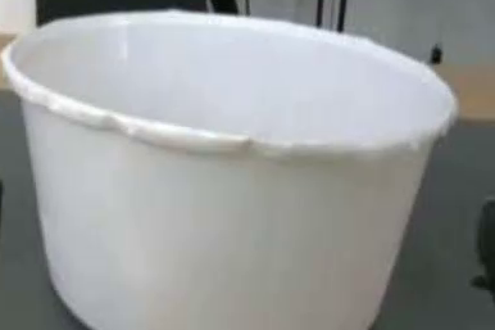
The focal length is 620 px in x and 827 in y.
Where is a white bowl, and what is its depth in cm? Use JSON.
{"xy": [230, 165], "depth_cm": 23.6}
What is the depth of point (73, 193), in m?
0.27
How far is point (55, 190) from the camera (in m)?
0.28
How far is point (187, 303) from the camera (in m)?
0.27
